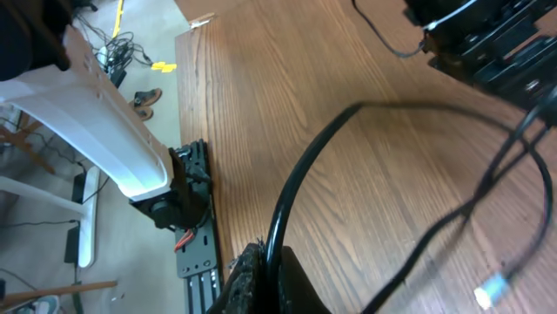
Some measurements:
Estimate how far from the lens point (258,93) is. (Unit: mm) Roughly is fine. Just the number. 598
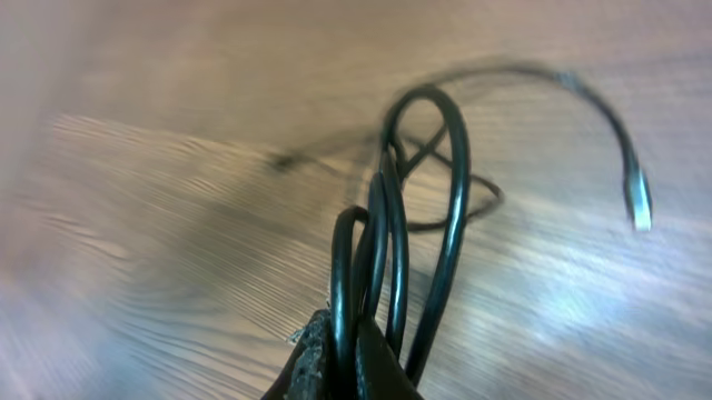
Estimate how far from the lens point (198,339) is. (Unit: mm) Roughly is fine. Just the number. 342
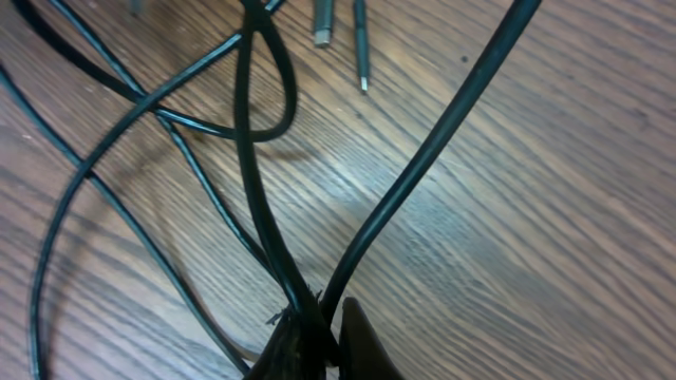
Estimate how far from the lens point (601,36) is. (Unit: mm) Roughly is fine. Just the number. 174
